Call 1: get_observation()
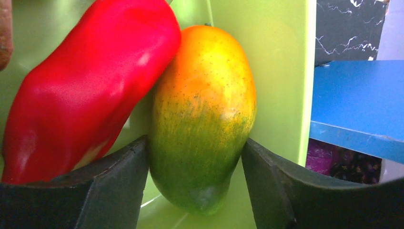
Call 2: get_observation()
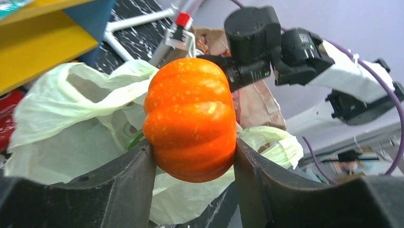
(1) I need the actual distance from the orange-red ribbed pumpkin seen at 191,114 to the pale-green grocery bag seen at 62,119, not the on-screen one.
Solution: 13.7 cm
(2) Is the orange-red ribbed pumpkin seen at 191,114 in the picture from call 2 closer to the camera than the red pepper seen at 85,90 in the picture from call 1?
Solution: No
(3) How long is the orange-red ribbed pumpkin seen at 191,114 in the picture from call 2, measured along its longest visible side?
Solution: 7.6 cm
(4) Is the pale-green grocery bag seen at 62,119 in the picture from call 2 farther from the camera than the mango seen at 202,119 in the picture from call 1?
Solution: Yes
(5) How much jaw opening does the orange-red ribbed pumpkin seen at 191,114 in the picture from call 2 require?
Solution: 5.3 cm
